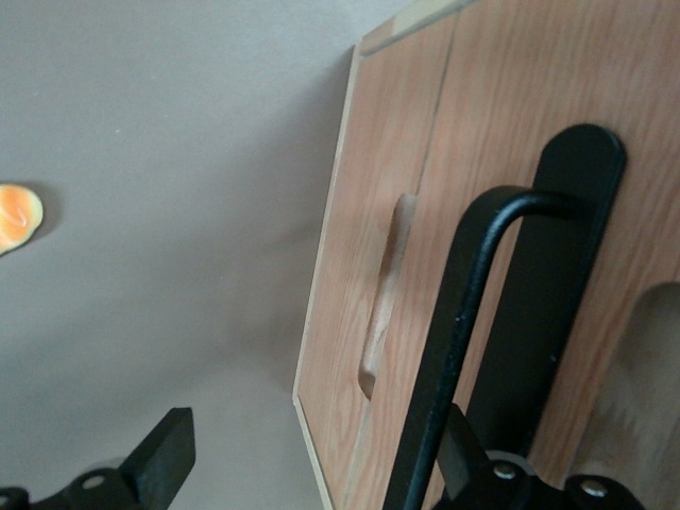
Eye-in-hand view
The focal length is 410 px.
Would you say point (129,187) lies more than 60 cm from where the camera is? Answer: no
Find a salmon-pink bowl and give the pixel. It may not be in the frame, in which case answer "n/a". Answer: n/a
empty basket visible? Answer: no
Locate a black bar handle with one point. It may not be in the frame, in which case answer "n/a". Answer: (456,308)
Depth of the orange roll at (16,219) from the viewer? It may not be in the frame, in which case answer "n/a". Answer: about 28.1 cm
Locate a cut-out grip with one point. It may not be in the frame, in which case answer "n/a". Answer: (389,296)
